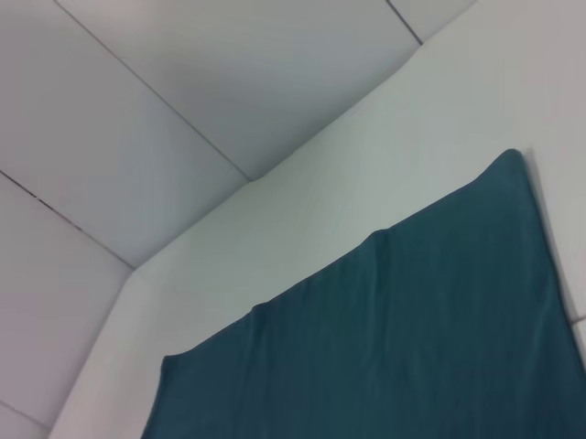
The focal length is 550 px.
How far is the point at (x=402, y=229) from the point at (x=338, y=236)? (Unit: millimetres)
111 millimetres

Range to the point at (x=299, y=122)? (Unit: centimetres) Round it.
97 centimetres

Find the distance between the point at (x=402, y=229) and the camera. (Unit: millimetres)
567 millimetres

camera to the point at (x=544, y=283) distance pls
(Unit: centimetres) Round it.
39 centimetres

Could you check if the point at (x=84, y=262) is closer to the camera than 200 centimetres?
Yep

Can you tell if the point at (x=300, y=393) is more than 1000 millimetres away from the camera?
Nope

